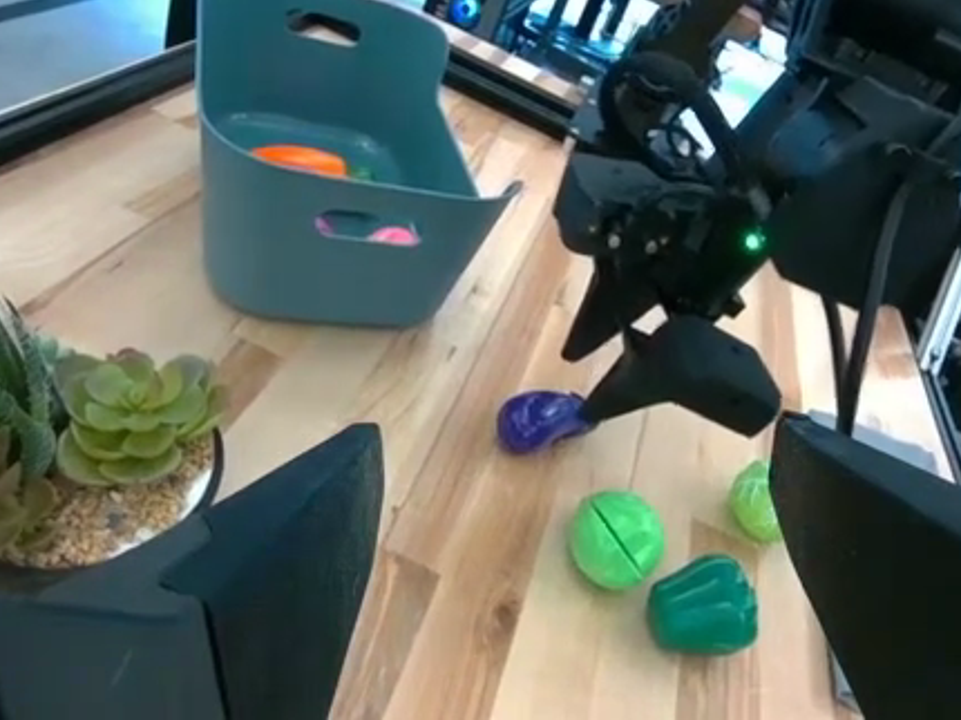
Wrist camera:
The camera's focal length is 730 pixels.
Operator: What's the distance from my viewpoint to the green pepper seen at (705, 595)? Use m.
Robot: About 0.366 meters.
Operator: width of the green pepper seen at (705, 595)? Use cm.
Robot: About 5.3 centimeters.
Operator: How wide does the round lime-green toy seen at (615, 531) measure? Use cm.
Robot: About 4.9 centimeters.
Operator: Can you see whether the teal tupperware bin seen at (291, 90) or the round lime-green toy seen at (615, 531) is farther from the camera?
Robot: The teal tupperware bin.
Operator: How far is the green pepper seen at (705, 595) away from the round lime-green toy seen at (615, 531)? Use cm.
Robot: About 5.6 centimeters.
